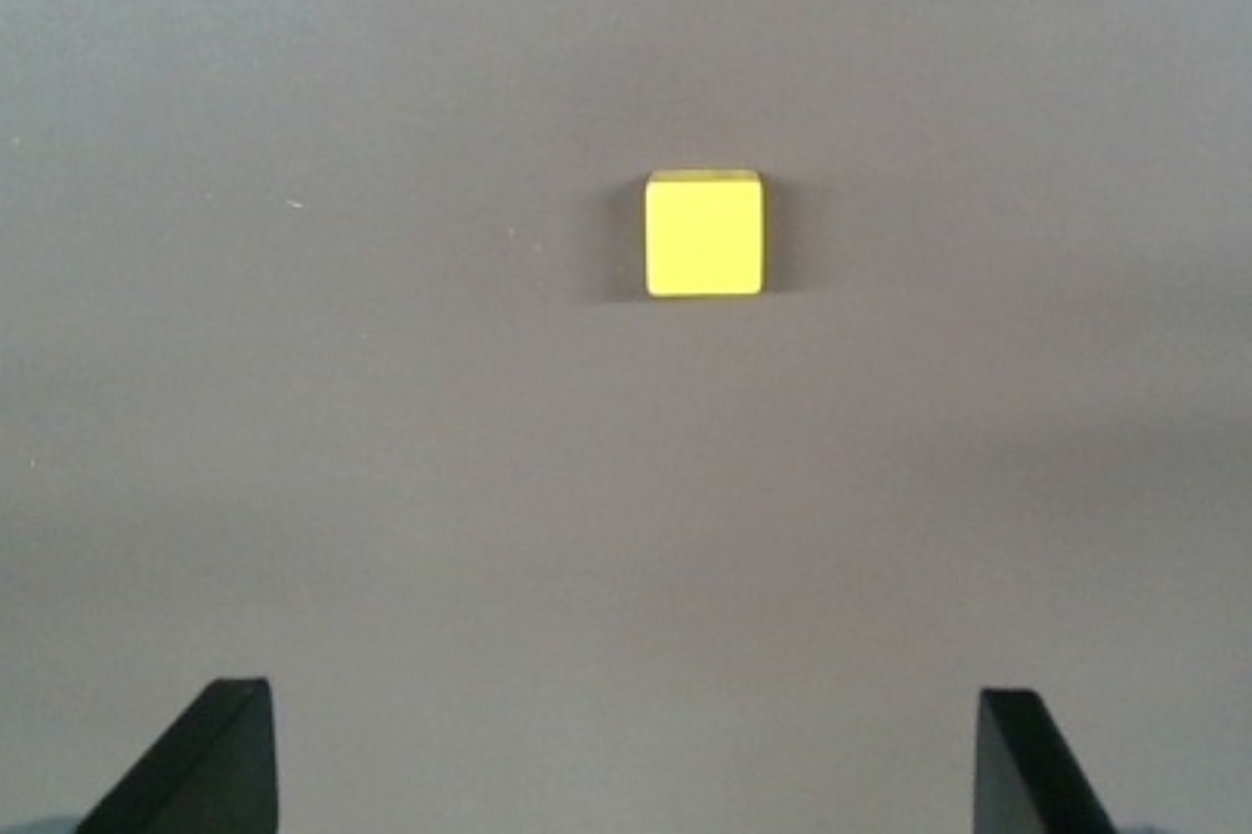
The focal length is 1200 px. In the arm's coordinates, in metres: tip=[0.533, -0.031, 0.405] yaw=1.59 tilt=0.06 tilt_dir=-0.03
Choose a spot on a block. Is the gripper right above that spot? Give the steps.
Block: pixel (709, 233)
Spot straight below the gripper: (684, 275)
Gap right in the image ≈ 0.010 m
Gap up in the image ≈ 0.018 m
Image right, in the arm's axes = (cos(yaw), sin(yaw)) = (cos(1.59), sin(1.59)) = (-0.019, 1.000)
Image up, in the arm's axes = (-sin(yaw), cos(yaw)) = (-1.000, -0.019)
Move = gap right × image right + gap up × image up = 0.010 × (-0.019, 1.000) + 0.018 × (-1.000, -0.019) = (-0.018, 0.010) m
Target = tip + move = (0.533, -0.031) + (-0.018, 0.010) = (0.515, -0.021) m
Distance to move = √((-0.018)² + 0.010²) = 0.021 m
Lined up (within 0.02 m)? 0.021 ≥ 0.02, so no
